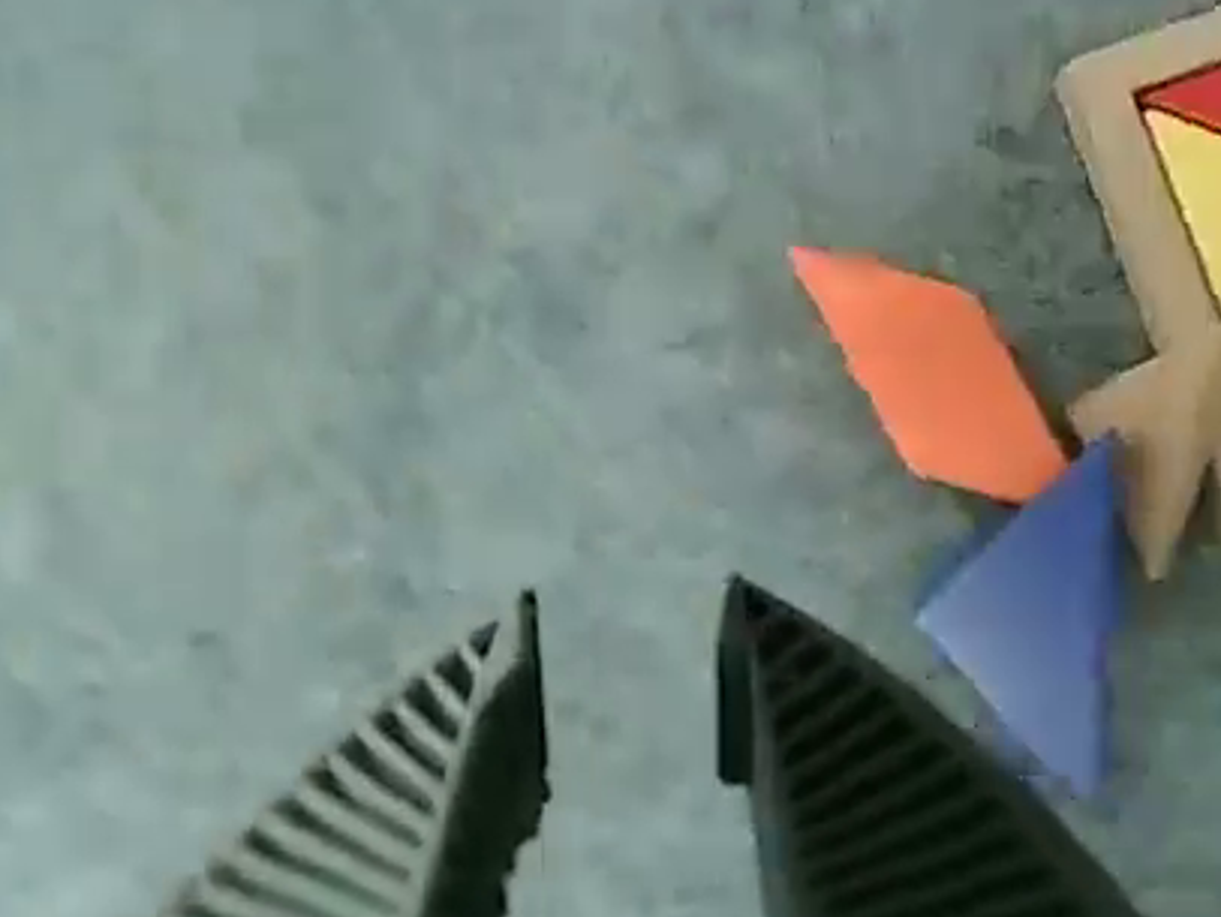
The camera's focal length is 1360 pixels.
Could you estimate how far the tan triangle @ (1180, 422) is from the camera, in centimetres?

22.8 centimetres

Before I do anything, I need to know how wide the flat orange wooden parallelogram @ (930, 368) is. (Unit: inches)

1.0 inches

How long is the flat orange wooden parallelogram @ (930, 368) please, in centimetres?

5.0 centimetres

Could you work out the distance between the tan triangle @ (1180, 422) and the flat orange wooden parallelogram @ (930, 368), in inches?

1.7 inches

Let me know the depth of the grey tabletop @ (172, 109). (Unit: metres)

0.289 metres

